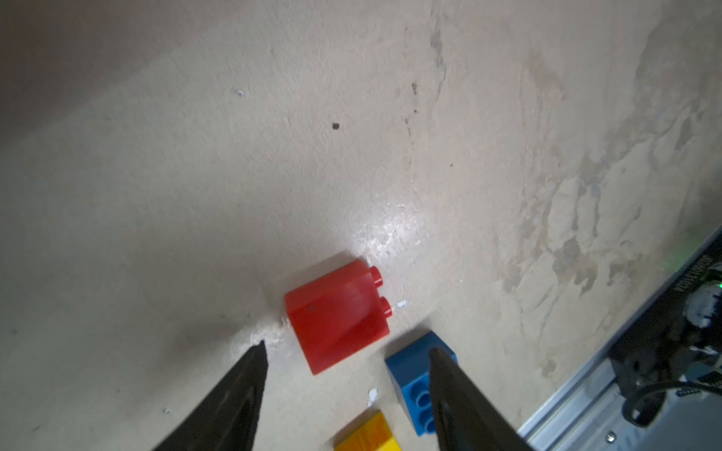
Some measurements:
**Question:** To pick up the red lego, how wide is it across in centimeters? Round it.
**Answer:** roughly 4 centimetres

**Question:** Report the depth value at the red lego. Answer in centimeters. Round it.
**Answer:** roughly 10 centimetres

